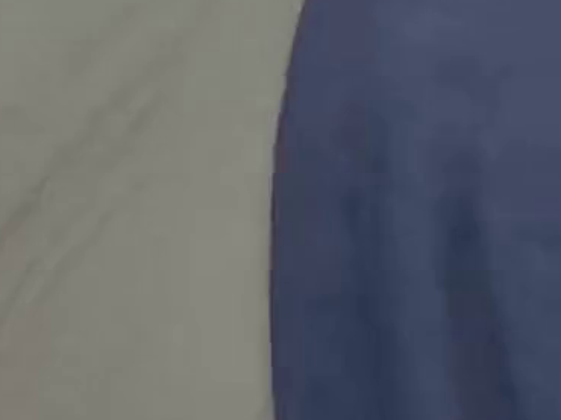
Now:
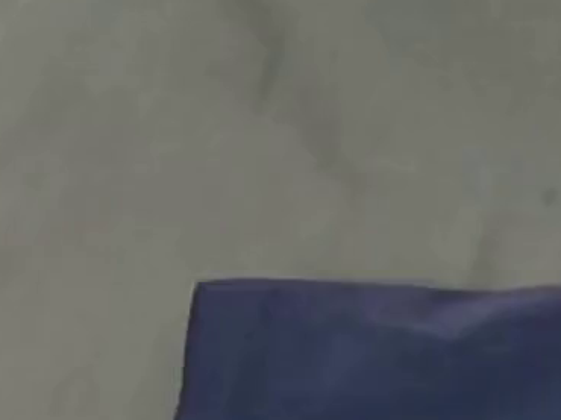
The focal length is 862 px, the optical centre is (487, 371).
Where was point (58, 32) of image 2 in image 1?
out of view
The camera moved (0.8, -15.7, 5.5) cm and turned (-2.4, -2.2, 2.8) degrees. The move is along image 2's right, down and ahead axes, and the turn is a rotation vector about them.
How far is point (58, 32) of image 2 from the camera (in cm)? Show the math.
Same point in image 1: out of view, so can't triangulate
Estimated depth ≈ 25.1 cm
